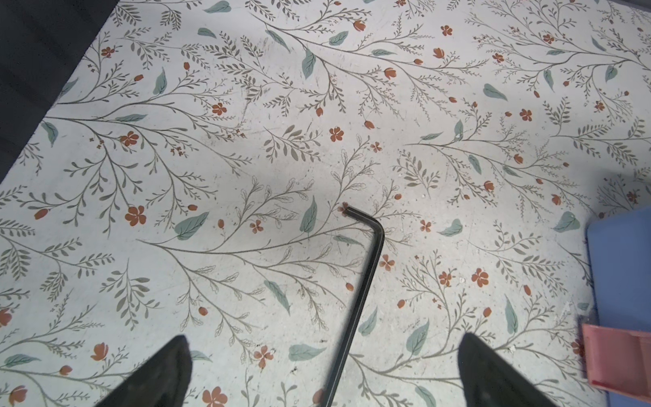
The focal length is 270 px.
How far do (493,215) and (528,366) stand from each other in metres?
0.132

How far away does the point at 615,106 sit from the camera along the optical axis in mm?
349

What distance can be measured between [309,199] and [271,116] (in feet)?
0.319

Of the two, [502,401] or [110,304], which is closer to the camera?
[502,401]

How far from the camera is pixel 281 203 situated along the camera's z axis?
0.270m

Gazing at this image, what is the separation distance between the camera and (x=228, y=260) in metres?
0.250

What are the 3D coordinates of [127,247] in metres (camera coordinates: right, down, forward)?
(-0.177, 0.036, 0.244)

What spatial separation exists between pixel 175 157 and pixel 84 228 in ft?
0.315

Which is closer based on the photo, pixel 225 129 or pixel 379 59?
pixel 225 129

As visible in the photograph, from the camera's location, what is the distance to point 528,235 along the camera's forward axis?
28.7 cm

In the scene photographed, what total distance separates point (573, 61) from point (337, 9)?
0.325 metres

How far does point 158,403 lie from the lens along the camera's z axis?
0.080 m

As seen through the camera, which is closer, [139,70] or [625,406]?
[625,406]

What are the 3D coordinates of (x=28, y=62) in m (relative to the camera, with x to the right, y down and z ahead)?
(-0.314, -0.140, 0.281)

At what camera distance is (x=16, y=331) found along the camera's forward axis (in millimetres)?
219

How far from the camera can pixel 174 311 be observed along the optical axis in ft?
0.770

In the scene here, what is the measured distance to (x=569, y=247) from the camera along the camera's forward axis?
289mm

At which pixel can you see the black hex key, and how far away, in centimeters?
(364, 287), 25.4 centimeters
